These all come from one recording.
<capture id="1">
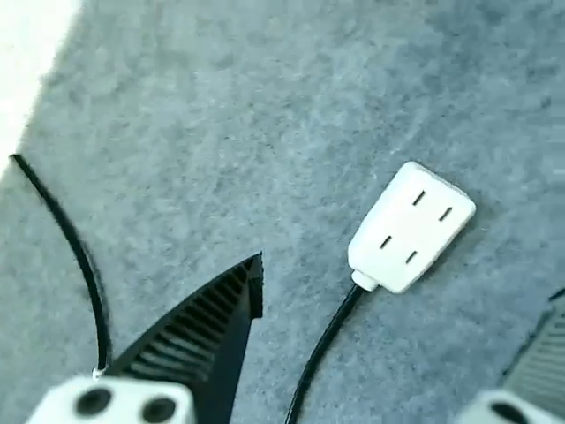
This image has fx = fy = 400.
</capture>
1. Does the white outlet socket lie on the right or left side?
right
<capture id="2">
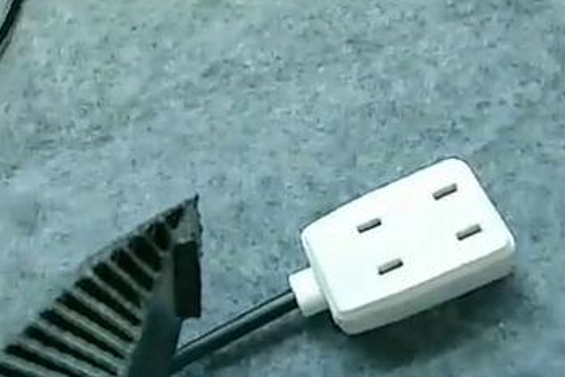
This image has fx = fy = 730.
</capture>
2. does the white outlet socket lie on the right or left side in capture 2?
right
